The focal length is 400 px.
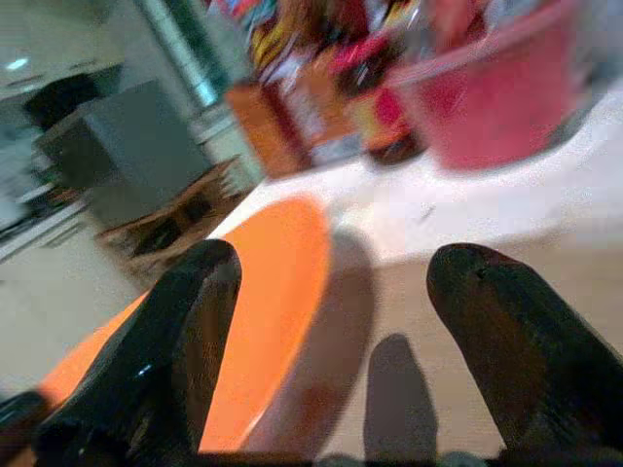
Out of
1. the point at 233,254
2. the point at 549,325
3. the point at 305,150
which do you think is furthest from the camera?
the point at 305,150

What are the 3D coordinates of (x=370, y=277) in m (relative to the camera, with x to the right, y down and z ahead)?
(0.034, 0.028, 0.228)

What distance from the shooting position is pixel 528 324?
67mm

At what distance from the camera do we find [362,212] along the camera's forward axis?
324 mm

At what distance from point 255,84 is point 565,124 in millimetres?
313

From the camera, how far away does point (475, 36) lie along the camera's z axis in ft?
0.744

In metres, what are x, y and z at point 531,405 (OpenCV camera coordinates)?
(0.038, 0.031, 0.069)

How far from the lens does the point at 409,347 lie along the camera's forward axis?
0.547 feet

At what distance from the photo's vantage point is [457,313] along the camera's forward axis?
9.3 cm

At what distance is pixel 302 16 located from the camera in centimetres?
37.9

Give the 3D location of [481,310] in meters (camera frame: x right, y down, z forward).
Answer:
(0.035, 0.017, 0.081)

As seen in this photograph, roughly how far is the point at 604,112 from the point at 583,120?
0.024 meters

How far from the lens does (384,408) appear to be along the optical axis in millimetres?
147

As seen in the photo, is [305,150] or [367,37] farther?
[305,150]

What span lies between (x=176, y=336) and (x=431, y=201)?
0.823ft

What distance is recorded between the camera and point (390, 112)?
0.334 metres

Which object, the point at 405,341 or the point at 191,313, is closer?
the point at 191,313

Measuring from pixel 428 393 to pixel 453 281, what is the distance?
0.071 m

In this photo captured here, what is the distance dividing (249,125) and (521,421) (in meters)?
0.459

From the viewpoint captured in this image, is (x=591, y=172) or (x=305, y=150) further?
(x=305, y=150)

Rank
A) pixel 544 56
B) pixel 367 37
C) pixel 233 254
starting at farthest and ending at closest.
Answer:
1. pixel 367 37
2. pixel 544 56
3. pixel 233 254

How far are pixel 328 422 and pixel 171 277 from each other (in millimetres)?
106

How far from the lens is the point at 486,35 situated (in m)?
0.223
